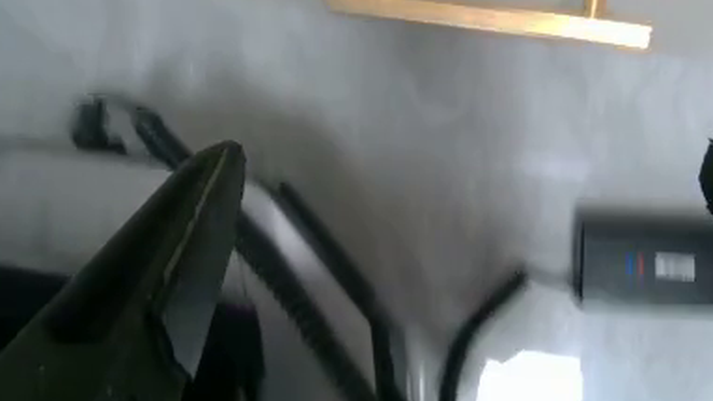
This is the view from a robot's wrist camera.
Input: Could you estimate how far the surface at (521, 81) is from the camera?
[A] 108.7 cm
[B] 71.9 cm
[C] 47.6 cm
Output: [B]
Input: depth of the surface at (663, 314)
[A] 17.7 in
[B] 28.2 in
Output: [B]
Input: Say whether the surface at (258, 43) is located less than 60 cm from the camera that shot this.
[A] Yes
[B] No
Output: [B]
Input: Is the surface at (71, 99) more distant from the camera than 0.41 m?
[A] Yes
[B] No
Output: [A]
